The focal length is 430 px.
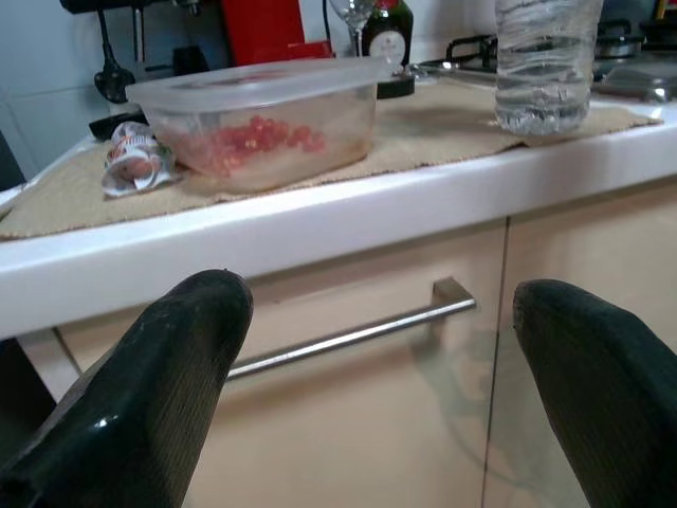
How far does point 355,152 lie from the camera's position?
0.27 m

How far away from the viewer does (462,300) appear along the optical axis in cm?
27.7

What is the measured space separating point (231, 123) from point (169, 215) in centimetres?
6.1

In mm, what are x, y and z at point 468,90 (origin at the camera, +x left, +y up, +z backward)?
(-139, 182, -472)

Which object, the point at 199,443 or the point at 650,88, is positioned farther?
the point at 650,88

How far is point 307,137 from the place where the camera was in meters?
0.24

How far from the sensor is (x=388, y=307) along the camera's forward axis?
28.5 cm

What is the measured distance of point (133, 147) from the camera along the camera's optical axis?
0.849ft

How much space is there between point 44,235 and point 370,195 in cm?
17.2

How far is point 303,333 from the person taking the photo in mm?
272

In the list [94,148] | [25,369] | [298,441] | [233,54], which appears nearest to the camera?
[25,369]

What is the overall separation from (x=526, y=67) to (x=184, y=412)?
11.38 inches

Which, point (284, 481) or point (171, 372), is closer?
point (171, 372)

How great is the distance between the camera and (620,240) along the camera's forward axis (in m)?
0.33

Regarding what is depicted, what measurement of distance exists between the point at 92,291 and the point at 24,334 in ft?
0.15

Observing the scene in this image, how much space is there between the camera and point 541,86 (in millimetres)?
273

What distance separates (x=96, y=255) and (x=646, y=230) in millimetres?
375

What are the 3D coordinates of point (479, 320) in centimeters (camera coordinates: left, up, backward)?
(-10.3, -4.9, -32.0)

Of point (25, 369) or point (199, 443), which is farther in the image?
point (25, 369)

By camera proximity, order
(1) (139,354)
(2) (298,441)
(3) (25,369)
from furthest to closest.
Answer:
1. (2) (298,441)
2. (3) (25,369)
3. (1) (139,354)

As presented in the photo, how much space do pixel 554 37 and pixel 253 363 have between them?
265mm

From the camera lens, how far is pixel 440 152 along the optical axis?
0.894 ft

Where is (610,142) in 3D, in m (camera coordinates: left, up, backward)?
(-0.169, 0.071, -0.267)
